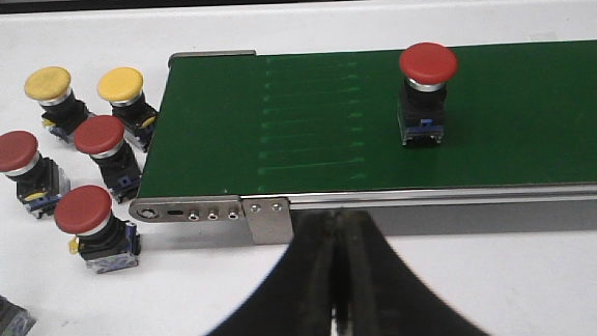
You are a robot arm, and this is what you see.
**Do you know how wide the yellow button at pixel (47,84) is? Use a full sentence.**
The real-world width of the yellow button at pixel (47,84) is close to 0.037 meters.

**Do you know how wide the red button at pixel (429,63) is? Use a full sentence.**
The real-world width of the red button at pixel (429,63) is close to 0.038 meters.

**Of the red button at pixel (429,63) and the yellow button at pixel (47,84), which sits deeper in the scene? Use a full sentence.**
Between the red button at pixel (429,63) and the yellow button at pixel (47,84), the greater distance from the camera belongs to the yellow button.

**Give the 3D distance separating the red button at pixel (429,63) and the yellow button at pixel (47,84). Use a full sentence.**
The red button at pixel (429,63) and the yellow button at pixel (47,84) sit about 0.322 meters from each other.

